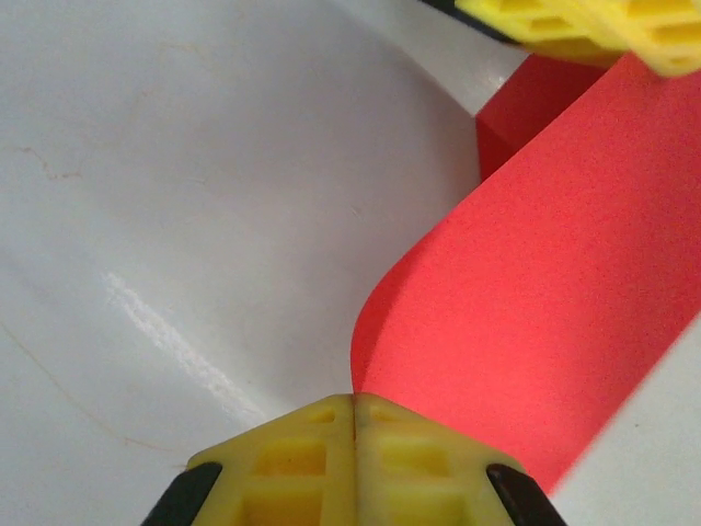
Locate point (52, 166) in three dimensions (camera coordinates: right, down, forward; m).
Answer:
(-0.103, -0.034, 0.148)

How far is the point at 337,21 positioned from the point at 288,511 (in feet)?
0.49

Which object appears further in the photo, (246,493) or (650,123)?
(650,123)

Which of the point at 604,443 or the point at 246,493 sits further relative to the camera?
the point at 604,443

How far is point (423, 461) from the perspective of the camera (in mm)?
73

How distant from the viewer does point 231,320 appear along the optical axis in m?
0.15

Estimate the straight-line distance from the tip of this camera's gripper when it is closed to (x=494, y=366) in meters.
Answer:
0.06

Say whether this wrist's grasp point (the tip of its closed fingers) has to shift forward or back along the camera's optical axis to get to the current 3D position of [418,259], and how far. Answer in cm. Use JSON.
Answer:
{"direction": "forward", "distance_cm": 3.6}

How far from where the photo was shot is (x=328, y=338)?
147 mm

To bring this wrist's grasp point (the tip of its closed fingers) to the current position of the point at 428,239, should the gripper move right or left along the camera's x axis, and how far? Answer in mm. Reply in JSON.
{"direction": "right", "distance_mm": 23}

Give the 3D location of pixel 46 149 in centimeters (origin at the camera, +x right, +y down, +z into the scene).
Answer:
(-10.5, -4.0, 14.8)

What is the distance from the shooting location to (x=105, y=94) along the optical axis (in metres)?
0.15

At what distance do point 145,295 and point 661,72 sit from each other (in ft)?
0.50

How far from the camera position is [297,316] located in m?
0.15

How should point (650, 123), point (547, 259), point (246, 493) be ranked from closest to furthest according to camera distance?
point (246, 493)
point (650, 123)
point (547, 259)

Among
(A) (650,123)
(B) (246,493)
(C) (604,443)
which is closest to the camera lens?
(B) (246,493)

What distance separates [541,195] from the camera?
4.36 inches

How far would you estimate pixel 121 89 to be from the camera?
14.8cm

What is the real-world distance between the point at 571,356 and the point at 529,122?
0.246ft

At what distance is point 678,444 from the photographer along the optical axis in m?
0.15

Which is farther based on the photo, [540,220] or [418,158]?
[418,158]

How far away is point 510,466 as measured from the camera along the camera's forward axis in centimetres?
6.3

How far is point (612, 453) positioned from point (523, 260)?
83 millimetres

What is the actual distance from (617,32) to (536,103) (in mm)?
76

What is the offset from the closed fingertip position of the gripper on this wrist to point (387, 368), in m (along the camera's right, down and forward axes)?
(0.011, 0.000, 0.044)

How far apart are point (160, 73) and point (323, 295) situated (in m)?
0.10

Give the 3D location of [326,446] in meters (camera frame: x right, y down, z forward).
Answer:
(-0.003, 0.030, 0.070)
